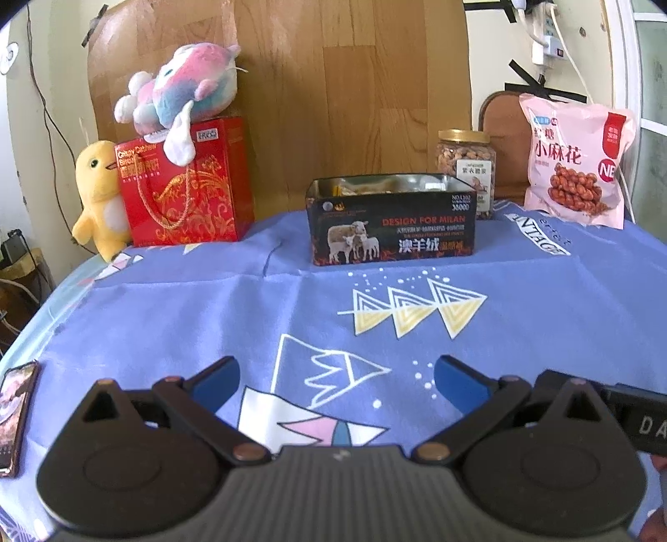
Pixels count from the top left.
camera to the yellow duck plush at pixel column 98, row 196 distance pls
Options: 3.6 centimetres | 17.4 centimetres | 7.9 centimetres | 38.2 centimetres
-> 38.2 centimetres
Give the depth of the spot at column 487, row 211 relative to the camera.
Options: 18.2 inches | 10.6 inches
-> 18.2 inches
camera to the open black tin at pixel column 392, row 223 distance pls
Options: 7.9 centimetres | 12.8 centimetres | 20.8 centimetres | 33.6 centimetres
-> 33.6 centimetres
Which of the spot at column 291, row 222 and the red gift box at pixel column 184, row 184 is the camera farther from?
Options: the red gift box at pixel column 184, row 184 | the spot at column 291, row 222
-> the spot at column 291, row 222
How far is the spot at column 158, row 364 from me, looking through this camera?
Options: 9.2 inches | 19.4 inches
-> 9.2 inches
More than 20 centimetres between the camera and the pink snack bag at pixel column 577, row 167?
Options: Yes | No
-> Yes
